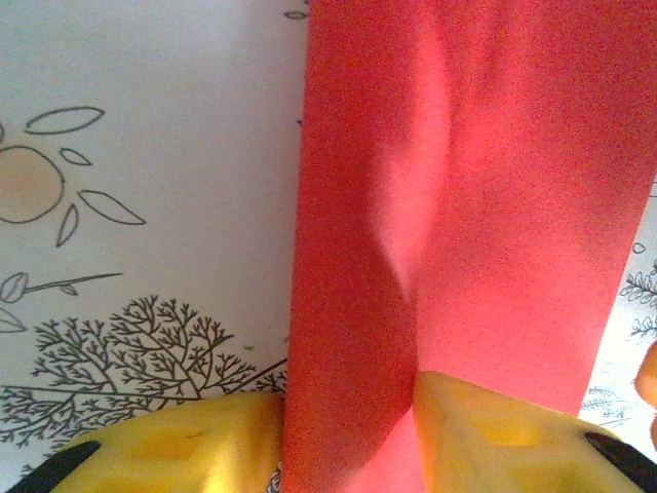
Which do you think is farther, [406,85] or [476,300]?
[476,300]

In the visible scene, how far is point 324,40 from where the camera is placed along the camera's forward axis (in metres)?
0.064

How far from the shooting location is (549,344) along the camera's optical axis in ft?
0.343

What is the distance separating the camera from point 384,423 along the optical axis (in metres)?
0.090

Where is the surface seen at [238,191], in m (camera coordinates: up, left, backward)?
(0.010, 0.017, -0.071)

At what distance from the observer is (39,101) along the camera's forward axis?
5.9 cm

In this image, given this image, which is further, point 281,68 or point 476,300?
point 476,300

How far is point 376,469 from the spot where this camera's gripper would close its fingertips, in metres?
0.021

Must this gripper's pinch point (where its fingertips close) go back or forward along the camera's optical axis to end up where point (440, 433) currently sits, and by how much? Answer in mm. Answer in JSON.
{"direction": "back", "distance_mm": 23}

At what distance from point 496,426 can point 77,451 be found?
69 mm

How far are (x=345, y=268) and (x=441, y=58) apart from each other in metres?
0.041

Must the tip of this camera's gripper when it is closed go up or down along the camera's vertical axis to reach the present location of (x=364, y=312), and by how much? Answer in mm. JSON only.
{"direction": "up", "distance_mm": 21}

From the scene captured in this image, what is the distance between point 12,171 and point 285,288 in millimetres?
48

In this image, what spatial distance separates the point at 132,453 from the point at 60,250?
35mm

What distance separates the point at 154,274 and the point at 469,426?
0.061m

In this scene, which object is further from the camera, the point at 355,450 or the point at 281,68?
the point at 355,450

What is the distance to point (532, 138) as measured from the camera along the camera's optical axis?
83mm

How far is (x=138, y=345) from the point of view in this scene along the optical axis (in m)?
0.076

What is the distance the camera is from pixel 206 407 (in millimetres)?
76

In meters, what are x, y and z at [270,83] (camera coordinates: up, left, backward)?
(0.027, 0.010, -0.066)

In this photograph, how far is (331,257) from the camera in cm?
7.4

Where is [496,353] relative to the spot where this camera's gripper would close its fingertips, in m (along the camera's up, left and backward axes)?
(0.008, -0.039, -0.006)

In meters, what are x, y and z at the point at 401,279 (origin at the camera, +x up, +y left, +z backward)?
(-0.007, -0.014, -0.081)

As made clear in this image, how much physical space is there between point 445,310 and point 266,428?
0.047 meters

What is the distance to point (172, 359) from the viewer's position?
78 millimetres
